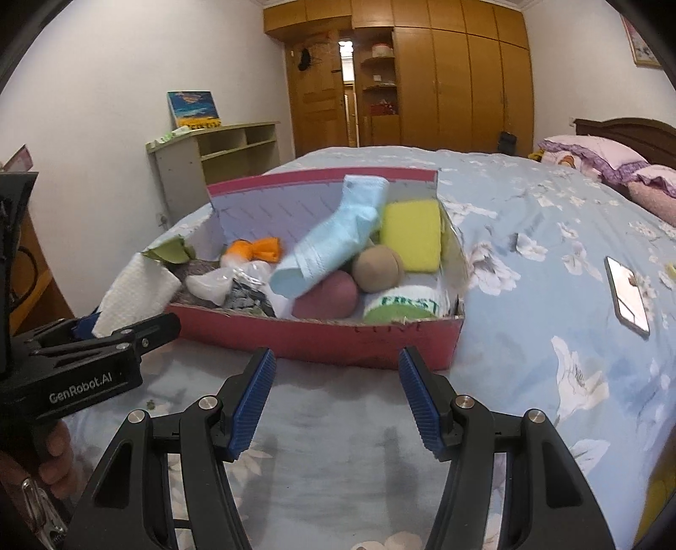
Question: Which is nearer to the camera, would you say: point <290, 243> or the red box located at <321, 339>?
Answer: red box located at <321, 339>

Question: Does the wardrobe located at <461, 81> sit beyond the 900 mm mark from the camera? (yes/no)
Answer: yes

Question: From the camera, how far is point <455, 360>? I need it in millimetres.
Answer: 158

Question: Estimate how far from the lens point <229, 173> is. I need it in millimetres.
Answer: 1890

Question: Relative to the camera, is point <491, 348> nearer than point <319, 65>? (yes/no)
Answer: yes

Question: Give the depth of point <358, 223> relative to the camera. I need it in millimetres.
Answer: 194

